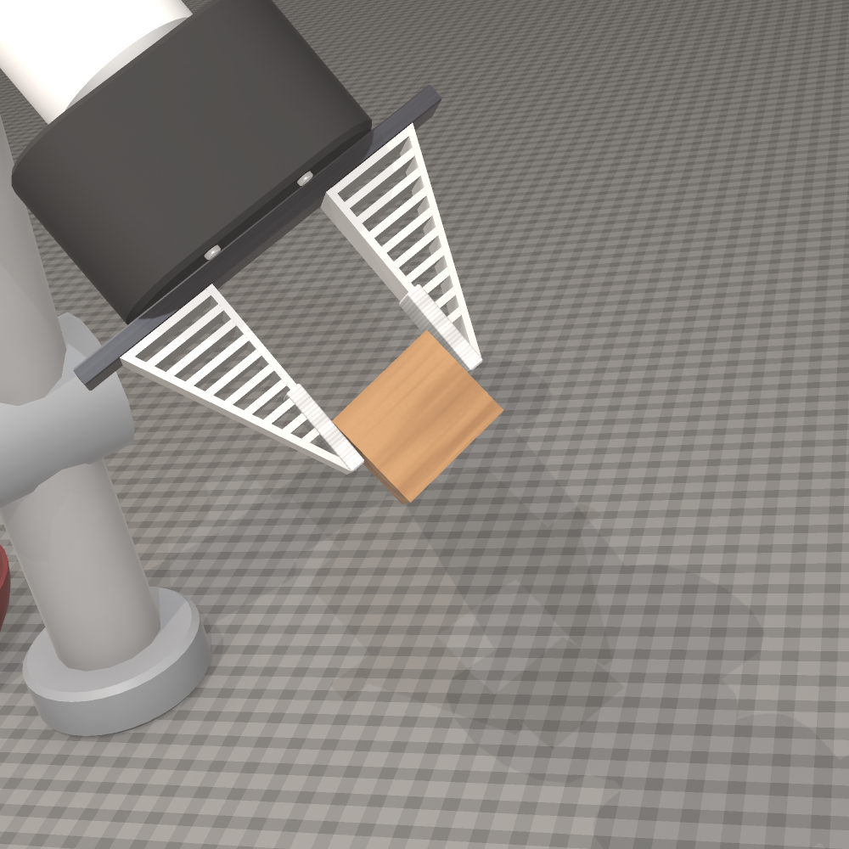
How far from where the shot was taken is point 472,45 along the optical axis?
2185 mm

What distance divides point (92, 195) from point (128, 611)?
1.711 feet

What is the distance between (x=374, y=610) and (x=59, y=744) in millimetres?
214

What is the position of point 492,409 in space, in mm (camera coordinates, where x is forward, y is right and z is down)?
(422, 20, -4)

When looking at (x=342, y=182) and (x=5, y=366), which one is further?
(x=5, y=366)

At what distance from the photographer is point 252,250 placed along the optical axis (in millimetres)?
415

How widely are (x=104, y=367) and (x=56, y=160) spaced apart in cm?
5.8

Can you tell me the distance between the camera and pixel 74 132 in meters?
0.392

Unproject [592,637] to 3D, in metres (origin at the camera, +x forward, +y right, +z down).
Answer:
(0.867, 0.101, 0.129)

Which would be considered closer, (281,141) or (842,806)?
(281,141)

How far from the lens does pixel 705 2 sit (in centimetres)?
212.4

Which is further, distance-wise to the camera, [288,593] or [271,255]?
[271,255]

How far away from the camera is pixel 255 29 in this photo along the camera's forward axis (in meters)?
0.404

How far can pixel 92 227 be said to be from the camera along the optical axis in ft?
1.296

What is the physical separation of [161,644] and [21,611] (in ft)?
0.602

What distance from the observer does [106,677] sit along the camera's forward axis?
872 mm

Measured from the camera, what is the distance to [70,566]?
0.845 metres
